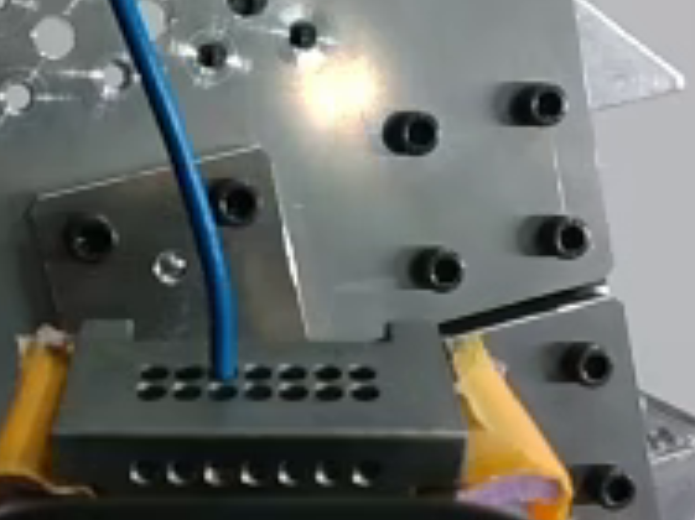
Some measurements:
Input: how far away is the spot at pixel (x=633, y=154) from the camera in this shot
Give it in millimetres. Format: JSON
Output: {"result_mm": 300}
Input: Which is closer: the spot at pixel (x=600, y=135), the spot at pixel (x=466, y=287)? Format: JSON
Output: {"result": "spot at pixel (x=466, y=287)"}
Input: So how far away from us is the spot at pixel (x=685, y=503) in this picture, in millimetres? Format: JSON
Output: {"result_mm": 296}
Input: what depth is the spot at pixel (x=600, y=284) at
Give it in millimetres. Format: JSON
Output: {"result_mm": 265}
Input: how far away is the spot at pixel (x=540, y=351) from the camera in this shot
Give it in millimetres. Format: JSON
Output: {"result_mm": 258}
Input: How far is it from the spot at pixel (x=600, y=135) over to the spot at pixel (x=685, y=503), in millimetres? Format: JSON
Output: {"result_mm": 96}
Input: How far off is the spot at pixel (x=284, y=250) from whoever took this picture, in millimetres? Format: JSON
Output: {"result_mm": 231}
